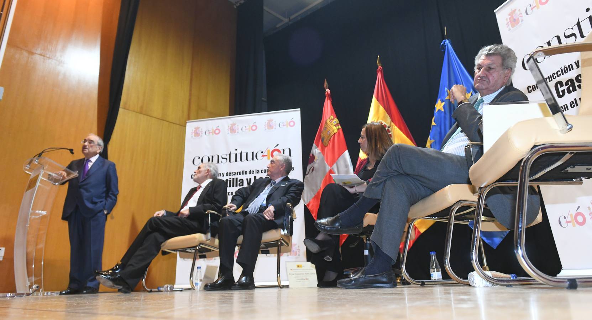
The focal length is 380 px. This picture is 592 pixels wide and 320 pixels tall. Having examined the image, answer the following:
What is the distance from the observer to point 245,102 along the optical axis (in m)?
5.48

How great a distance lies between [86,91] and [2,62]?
0.79m

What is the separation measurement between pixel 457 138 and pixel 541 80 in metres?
0.88

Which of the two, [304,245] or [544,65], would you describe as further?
[304,245]

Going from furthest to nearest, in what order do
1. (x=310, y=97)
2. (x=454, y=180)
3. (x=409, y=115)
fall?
(x=310, y=97)
(x=409, y=115)
(x=454, y=180)

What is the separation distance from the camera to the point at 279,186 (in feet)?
11.1

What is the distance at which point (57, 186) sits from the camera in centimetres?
312

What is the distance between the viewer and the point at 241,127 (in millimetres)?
4363

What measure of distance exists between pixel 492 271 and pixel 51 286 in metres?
3.83

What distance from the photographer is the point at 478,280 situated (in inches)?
69.9

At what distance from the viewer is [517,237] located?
112cm

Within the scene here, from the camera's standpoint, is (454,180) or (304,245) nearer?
(454,180)

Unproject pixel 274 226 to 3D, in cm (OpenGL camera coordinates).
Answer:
(-17, -53, -306)

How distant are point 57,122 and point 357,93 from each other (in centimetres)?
332

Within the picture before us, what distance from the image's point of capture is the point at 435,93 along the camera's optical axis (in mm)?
3896

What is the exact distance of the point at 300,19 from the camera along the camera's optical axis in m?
5.81

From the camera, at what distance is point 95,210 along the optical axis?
3.44 meters

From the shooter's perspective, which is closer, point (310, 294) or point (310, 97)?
point (310, 294)

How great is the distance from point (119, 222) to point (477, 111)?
3797 mm

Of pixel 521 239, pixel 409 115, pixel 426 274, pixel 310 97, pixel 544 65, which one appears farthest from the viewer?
pixel 310 97

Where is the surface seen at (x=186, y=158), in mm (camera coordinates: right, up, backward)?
(-1239, 18, -4363)

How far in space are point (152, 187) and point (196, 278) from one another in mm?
1400

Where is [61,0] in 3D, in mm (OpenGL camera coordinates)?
(-2644, 1799, -4336)
